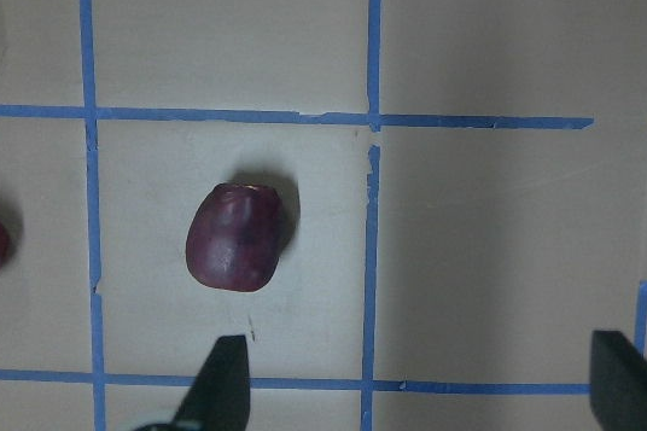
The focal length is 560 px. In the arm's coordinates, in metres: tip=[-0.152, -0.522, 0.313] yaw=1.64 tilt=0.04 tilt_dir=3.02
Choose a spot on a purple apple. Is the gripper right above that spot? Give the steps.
Purple apple: at (234, 238)
Where the gripper would land: (387, 182)
Offset right in the picture ~ -0.117 m
Offset up in the picture ~ -0.032 m
Picture right, in the arm's axes = (cos(yaw), sin(yaw)) = (cos(1.64), sin(1.64)) = (-0.069, 0.998)
Picture up, in the arm's axes = (-sin(yaw), cos(yaw)) = (-0.998, -0.069)
Move = offset right * picture right + offset up * picture up = -0.117 * (-0.069, 0.998) + (-0.032) * (-0.998, -0.069) = (0.040, -0.115) m
Target = tip + move = (-0.152, -0.522) + (0.040, -0.115) = (-0.112, -0.637) m
Distance to move = sqrt(0.040**2 + (-0.115)**2) = 0.122 m
Lined up (within 0.02 m)? 0.122 >= 0.02, so no
